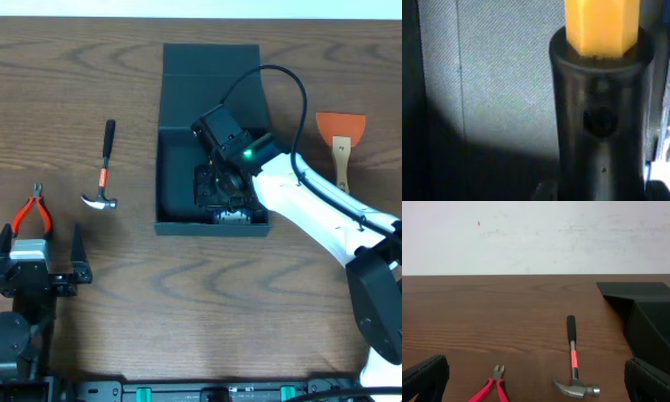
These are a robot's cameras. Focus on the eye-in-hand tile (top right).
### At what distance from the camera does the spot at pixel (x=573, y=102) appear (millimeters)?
~70 millimeters

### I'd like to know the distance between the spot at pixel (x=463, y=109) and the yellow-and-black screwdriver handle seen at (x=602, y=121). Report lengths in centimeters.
~11.2 centimeters

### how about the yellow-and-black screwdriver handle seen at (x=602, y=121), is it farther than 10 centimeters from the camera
no

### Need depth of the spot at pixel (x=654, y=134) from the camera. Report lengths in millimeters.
~139 millimeters

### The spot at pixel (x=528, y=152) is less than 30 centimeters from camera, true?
yes

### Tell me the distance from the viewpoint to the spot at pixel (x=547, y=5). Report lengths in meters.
~0.141 meters

